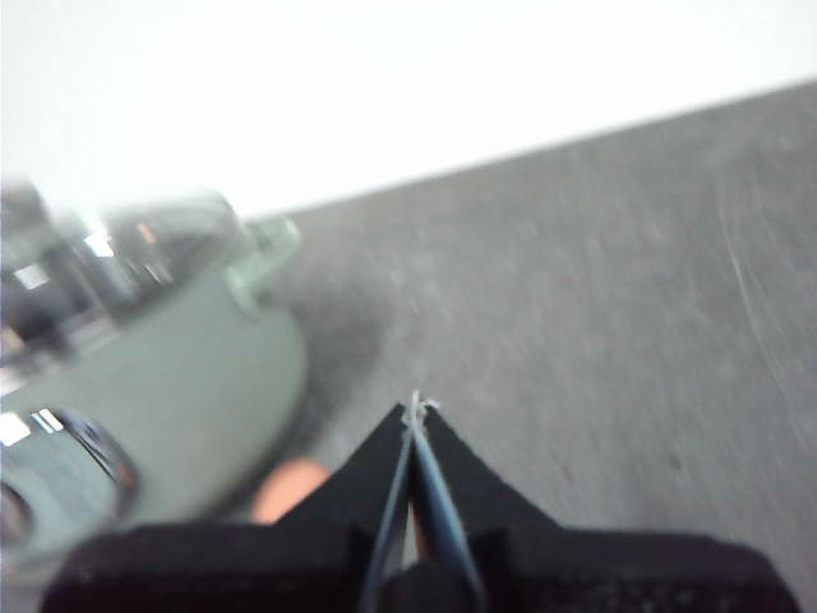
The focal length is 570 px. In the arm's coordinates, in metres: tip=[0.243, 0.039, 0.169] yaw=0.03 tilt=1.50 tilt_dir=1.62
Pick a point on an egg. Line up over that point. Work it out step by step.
Egg: pixel (291, 491)
Where the gripper would land: below the image
Gap right in the image ≈ -0.095 m
Gap up in the image ≈ 0.111 m
Image right, in the arm's axes = (cos(yaw), sin(yaw)) = (cos(0.03), sin(0.03)) = (1.000, 0.030)
Image up, in the arm's axes = (-sin(yaw), cos(yaw)) = (-0.030, 1.000)
Move = gap right * image right + gap up * image up = -0.095 * (1.000, 0.030) + 0.111 * (-0.030, 1.000) = (-0.098, 0.108) m
Target = tip + move = (0.243, 0.039) + (-0.098, 0.108) = (0.145, 0.147) m
Distance to move = sqrt((-0.098)^2 + 0.108^2) = 0.146 m
Lined up already (within 0.02 m)? 0.146 >= 0.02, so no
